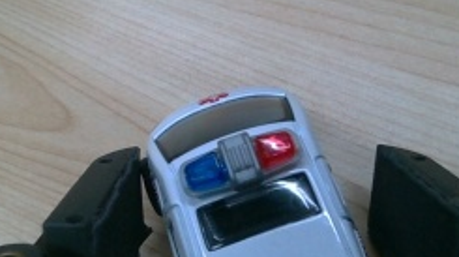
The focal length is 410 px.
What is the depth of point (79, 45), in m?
0.135
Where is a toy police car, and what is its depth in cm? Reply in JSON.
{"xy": [259, 226], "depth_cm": 7.5}
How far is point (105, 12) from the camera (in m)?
0.139
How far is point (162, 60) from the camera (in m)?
0.130
